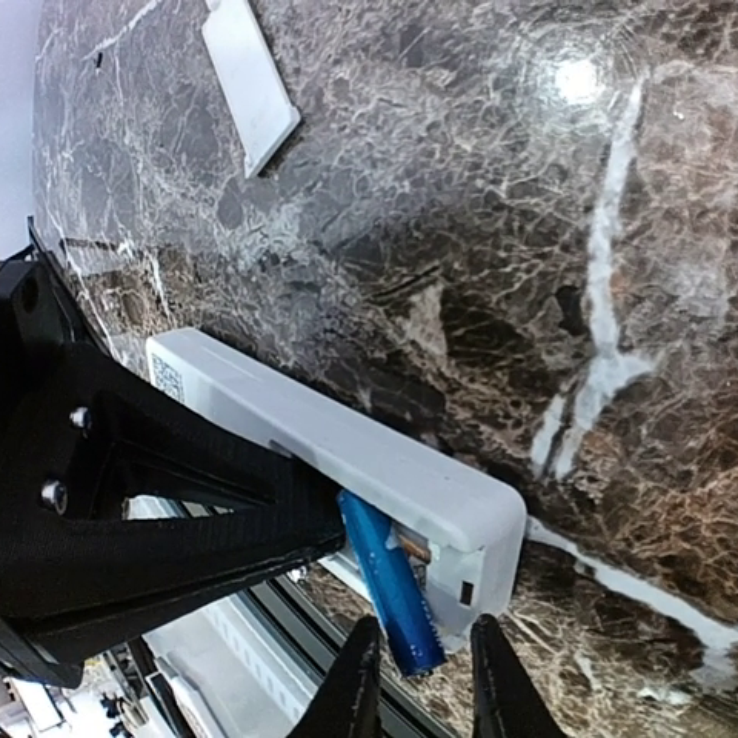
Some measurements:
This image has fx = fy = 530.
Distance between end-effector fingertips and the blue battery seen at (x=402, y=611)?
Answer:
0.3 in
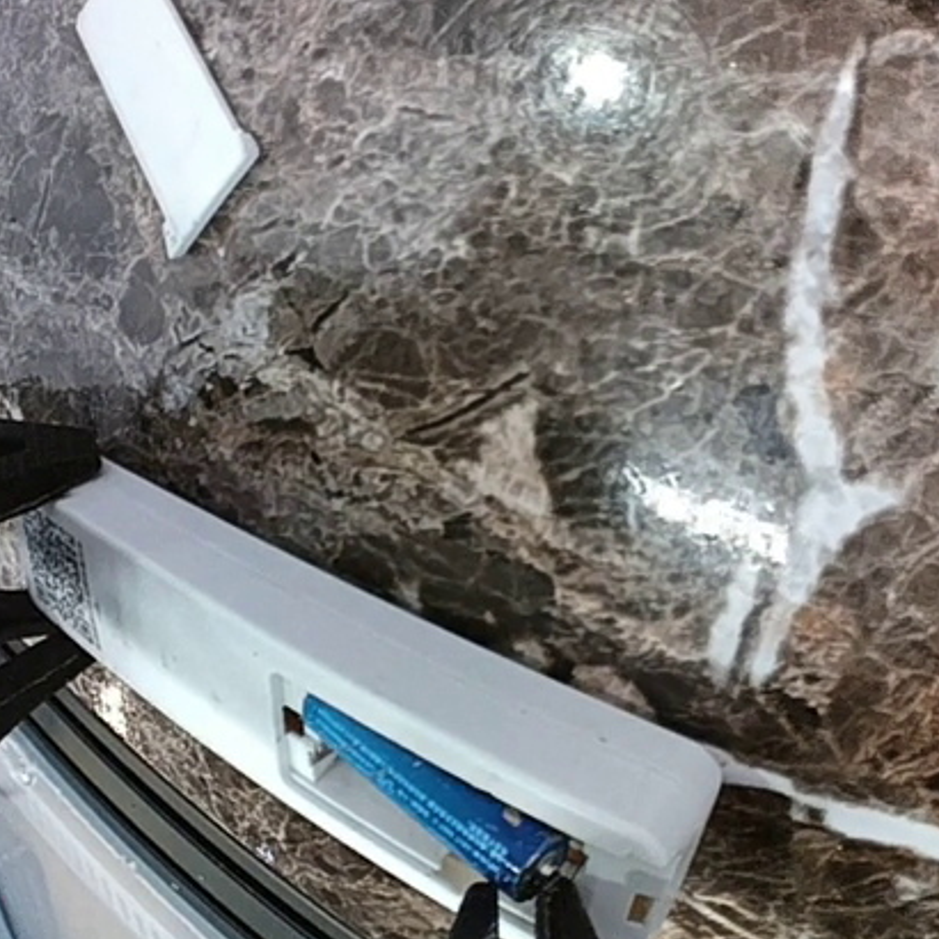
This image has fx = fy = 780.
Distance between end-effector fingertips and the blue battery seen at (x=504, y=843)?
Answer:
0.5 in
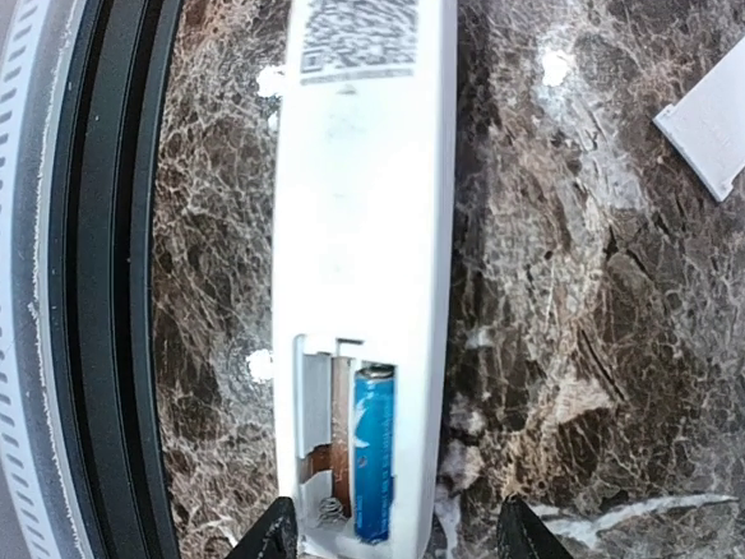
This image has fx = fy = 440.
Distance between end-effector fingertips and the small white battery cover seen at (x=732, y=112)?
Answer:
5.2 in
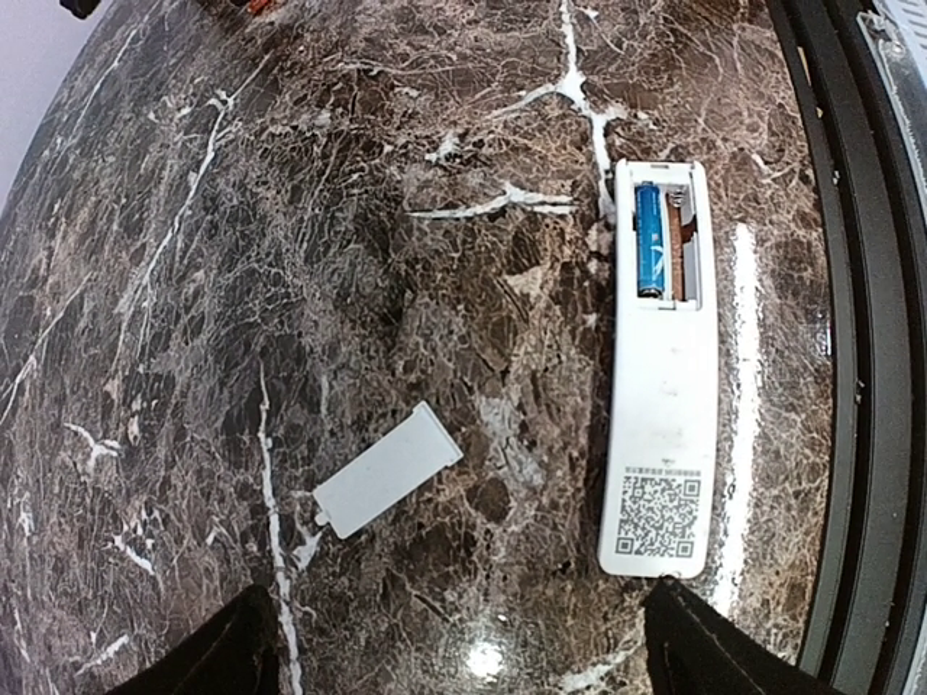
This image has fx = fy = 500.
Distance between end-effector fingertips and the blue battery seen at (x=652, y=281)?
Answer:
4.8 in
